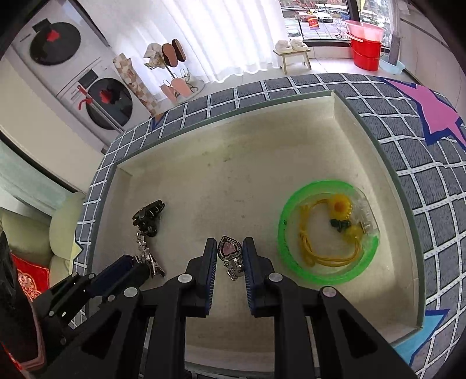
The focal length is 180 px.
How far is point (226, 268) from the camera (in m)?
0.126
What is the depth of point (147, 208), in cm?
16.7
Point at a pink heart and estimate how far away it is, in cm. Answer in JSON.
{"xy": [230, 248], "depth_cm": 12.9}
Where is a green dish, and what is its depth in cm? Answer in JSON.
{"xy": [329, 233], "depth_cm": 11.0}
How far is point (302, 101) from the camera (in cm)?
14.4
